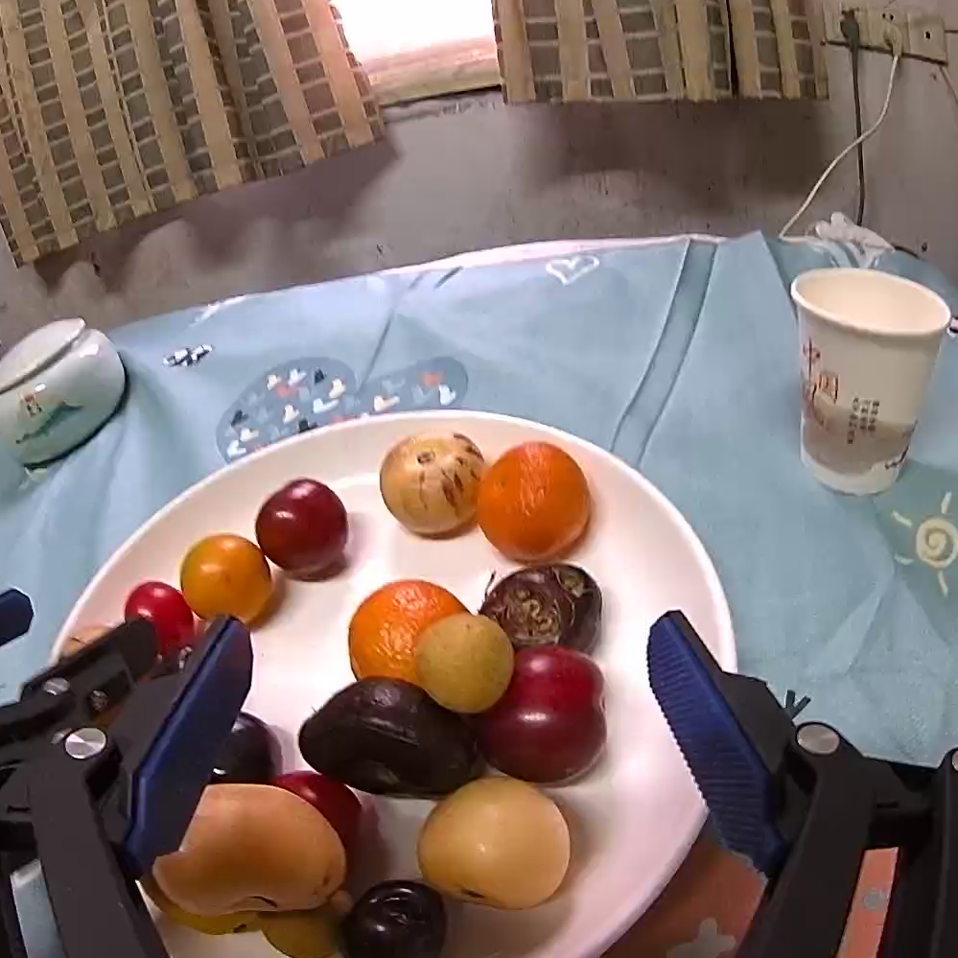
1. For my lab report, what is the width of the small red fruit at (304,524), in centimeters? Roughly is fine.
~4 cm
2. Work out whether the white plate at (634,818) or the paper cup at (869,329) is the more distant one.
The paper cup
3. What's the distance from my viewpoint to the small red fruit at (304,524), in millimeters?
~232 mm
